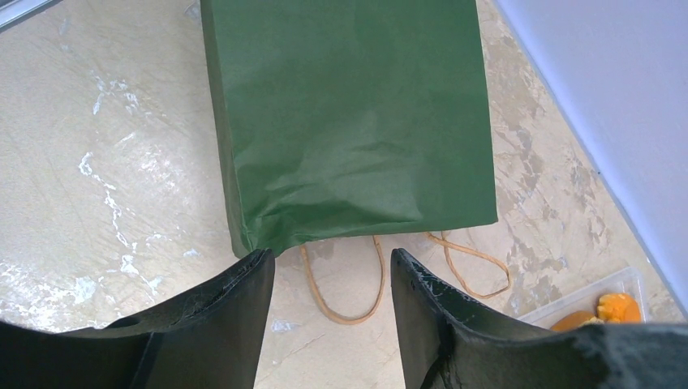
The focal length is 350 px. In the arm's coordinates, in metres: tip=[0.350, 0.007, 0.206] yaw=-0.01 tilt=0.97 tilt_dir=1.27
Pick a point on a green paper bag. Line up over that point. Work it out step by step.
Green paper bag: pixel (347, 77)
Spot straight below the gripper: (287, 243)
Offset right in the picture ≈ 0.040 m
Offset up in the picture ≈ 0.115 m
Picture right, in the arm's axes = (cos(yaw), sin(yaw)) = (cos(-0.01), sin(-0.01)) = (1.000, -0.010)
Picture up, in the arm's axes = (-sin(yaw), cos(yaw)) = (0.010, 1.000)
Move = offset right × picture right + offset up × picture up = 0.040 × (1.000, -0.010) + 0.115 × (0.010, 1.000) = (0.041, 0.115) m
Goal = tip + move = (0.350, 0.007) + (0.041, 0.115) = (0.391, 0.122) m
Distance to move = √(0.041² + 0.115²) = 0.122 m
Lined up before moving (within 0.02 m)? 0.122 ≥ 0.02, so no
